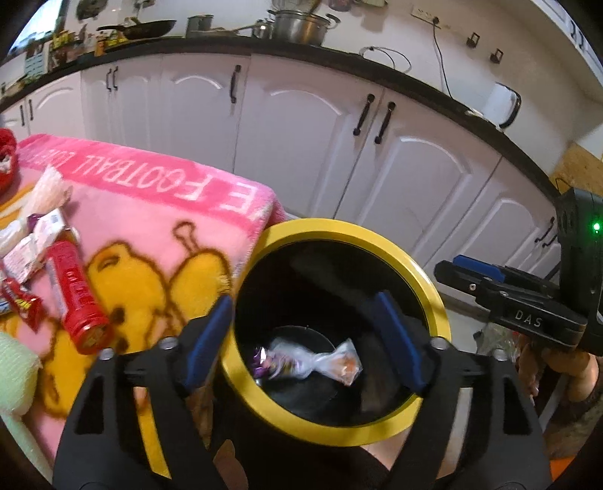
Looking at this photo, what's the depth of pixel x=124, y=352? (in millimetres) 101 mm
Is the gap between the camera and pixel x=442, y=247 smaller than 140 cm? Yep
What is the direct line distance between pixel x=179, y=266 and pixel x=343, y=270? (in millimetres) 243 mm
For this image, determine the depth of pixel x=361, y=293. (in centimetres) 35.3 cm
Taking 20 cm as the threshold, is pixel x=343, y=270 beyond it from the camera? Yep
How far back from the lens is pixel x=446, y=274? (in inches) 6.2 in
